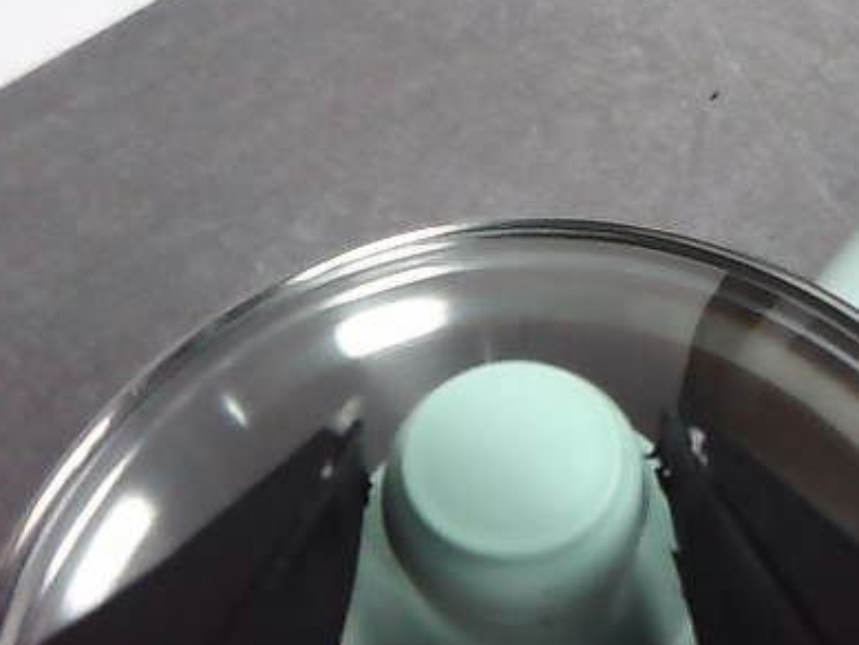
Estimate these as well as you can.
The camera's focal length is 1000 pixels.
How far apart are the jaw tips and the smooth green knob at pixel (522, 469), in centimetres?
0.8 cm
